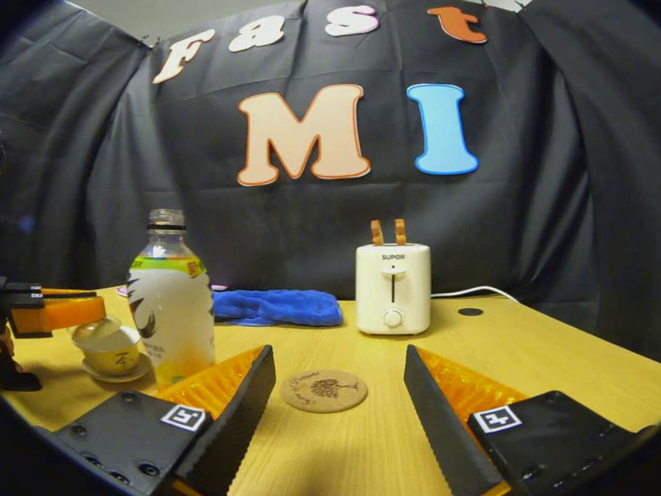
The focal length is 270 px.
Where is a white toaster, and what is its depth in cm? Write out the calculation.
Pixel: (392, 265)
Endpoints: (355, 289), (430, 289)
Size in pixels = 430 - 355 = 75 px
Real size: about 13.5 cm
Depth = focal length * real size / size in pixels = 270 * 13.5 / 75 = 48.6 cm
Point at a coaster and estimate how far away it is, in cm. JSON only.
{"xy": [321, 390], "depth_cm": 26.5}
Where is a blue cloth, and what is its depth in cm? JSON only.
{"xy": [305, 307], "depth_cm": 55.5}
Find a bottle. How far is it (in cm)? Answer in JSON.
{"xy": [170, 292], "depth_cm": 15.0}
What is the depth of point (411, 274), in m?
0.443
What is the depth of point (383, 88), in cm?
78.2
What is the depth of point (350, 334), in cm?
47.9
